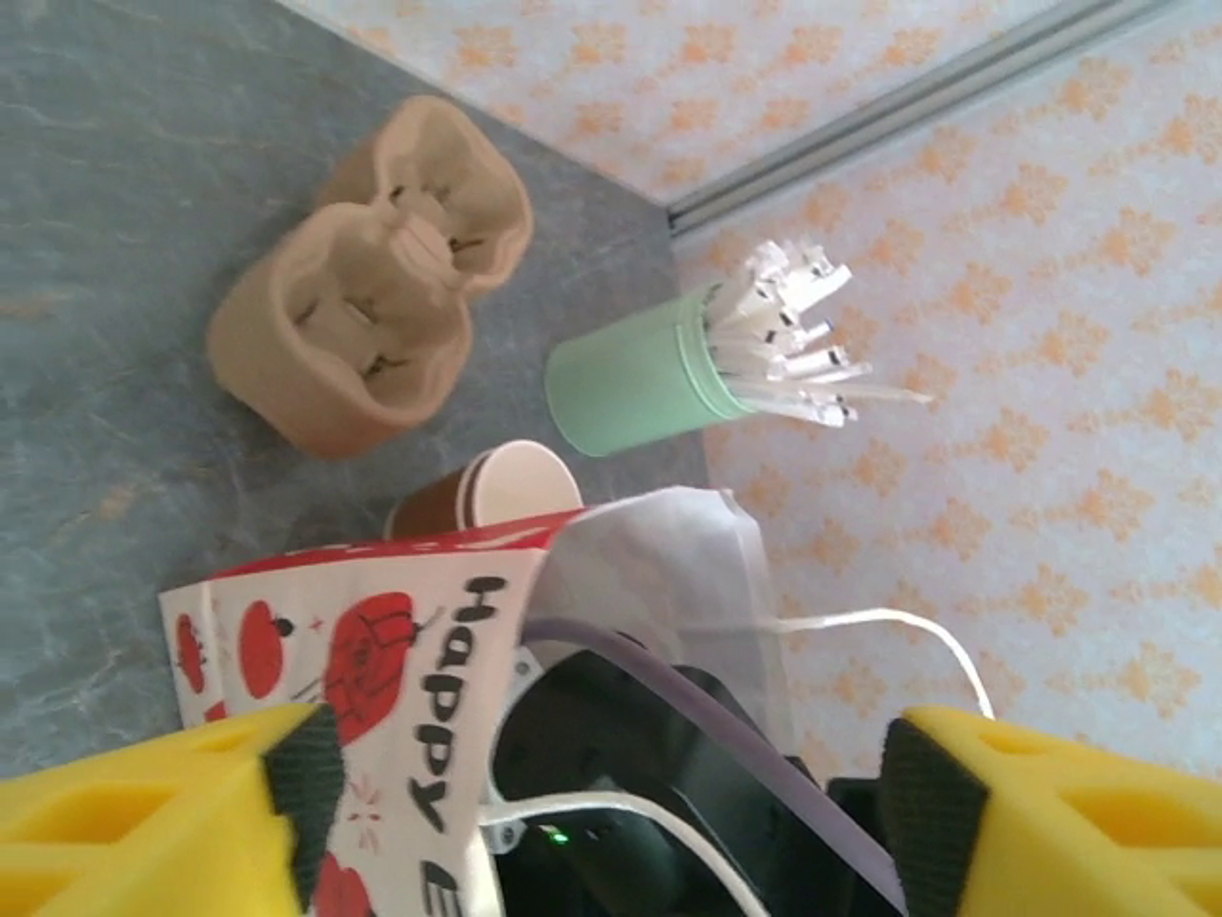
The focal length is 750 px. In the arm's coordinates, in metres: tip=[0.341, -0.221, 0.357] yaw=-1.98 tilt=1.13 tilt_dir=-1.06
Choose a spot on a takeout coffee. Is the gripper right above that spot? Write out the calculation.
Takeout coffee: at (487, 493)
Spot straight below the gripper: left of the picture
Offset right in the picture ≈ 0.192 m
Offset up in the picture ≈ 0.127 m
Picture right, in the arm's axes = (cos(yaw), sin(yaw)) = (cos(-1.98), sin(-1.98)) = (-0.398, -0.917)
Picture up, in the arm's axes = (-sin(yaw), cos(yaw)) = (0.917, -0.398)
Move = offset right × picture right + offset up × picture up = 0.192 × (-0.398, -0.917) + 0.127 × (0.917, -0.398) = (0.040, -0.227) m
New position = tip + move = (0.341, -0.221) + (0.040, -0.227) = (0.381, -0.448) m
Distance to move = √(0.040² + (-0.227)²) = 0.230 m
Lined up (within 0.02 m)? 0.230 ≥ 0.02, so no
